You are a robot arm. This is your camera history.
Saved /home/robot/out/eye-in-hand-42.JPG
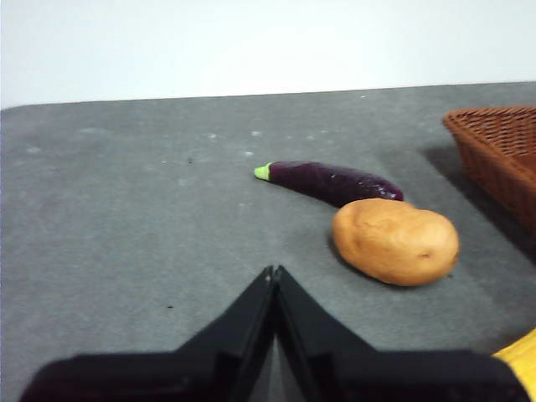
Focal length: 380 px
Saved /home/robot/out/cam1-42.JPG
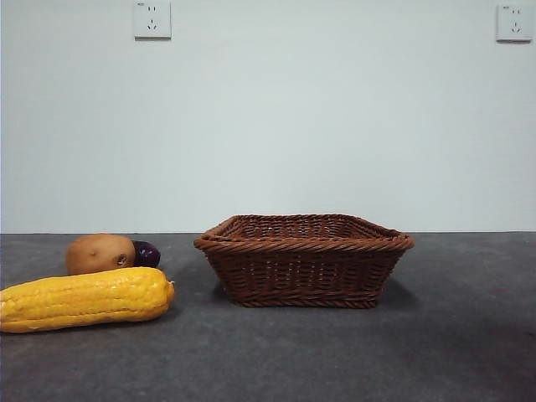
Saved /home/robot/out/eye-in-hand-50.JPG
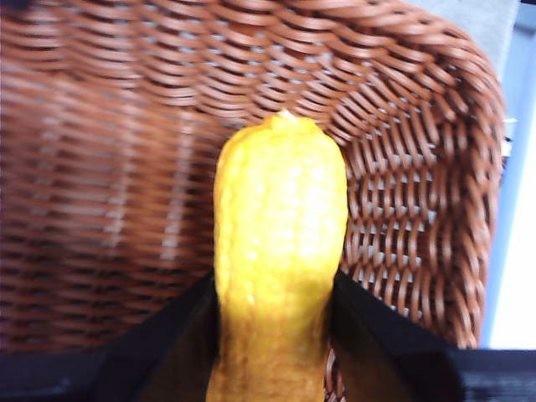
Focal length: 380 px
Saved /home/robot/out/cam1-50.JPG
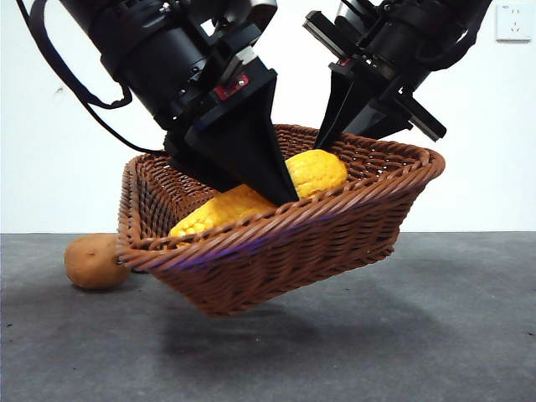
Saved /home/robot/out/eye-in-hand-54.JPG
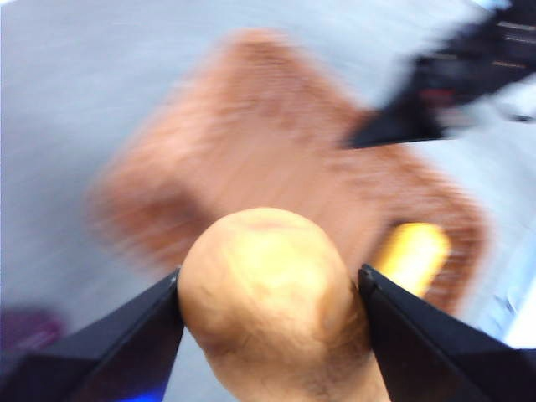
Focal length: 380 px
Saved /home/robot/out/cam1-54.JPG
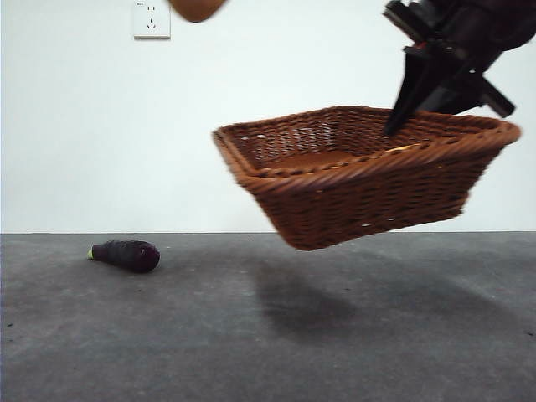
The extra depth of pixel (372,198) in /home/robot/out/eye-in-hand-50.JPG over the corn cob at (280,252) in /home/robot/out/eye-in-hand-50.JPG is 92 millimetres.
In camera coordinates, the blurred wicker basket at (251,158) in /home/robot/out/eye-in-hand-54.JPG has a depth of 404 millimetres.
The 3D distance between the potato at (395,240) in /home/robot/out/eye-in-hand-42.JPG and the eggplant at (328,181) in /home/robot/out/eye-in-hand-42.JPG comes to 130 millimetres.
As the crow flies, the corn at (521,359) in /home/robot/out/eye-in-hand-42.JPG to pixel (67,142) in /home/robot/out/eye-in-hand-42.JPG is 572 millimetres.
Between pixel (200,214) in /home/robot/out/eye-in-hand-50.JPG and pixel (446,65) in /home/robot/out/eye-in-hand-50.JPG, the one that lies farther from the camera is pixel (200,214) in /home/robot/out/eye-in-hand-50.JPG.
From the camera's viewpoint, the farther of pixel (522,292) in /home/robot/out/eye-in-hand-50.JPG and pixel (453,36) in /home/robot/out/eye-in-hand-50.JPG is pixel (522,292) in /home/robot/out/eye-in-hand-50.JPG.
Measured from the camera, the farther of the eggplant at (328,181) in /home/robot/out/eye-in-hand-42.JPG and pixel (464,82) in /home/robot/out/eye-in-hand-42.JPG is pixel (464,82) in /home/robot/out/eye-in-hand-42.JPG.
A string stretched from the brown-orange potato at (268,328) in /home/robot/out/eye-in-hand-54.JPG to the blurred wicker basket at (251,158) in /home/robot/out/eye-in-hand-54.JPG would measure 316 millimetres.
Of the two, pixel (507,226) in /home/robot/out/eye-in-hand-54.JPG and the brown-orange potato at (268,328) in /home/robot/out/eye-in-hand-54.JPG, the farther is pixel (507,226) in /home/robot/out/eye-in-hand-54.JPG.
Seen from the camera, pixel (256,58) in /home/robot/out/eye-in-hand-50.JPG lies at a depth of 160 millimetres.
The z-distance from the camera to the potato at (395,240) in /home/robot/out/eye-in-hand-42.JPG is 270 millimetres.
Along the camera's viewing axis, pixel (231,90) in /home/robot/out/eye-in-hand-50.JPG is 176 millimetres out.
